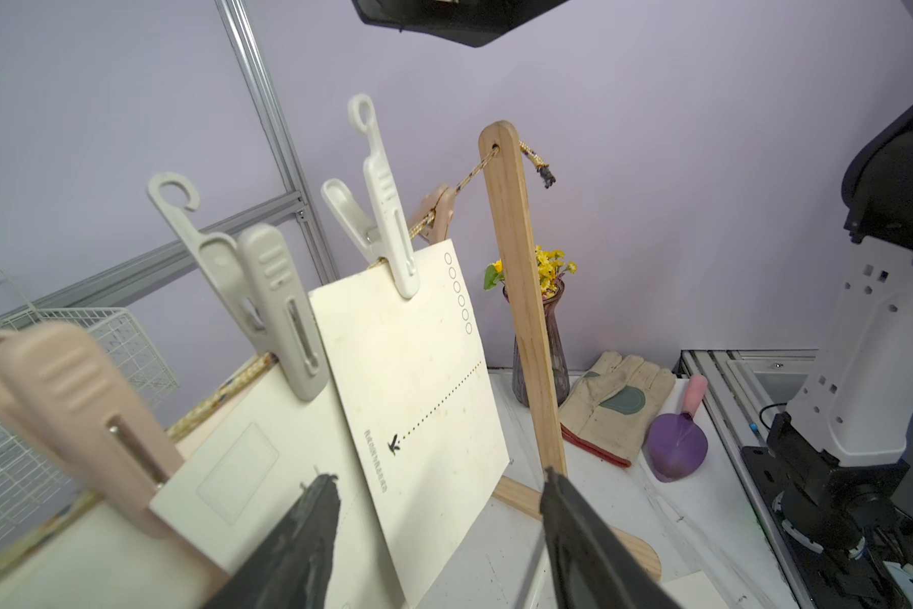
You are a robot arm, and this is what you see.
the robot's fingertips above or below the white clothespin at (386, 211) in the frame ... below
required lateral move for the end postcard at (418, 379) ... left
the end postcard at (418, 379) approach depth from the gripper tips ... 6.9 cm
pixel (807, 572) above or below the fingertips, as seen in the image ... below
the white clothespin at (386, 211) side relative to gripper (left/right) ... left
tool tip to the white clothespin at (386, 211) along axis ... 8.3 cm
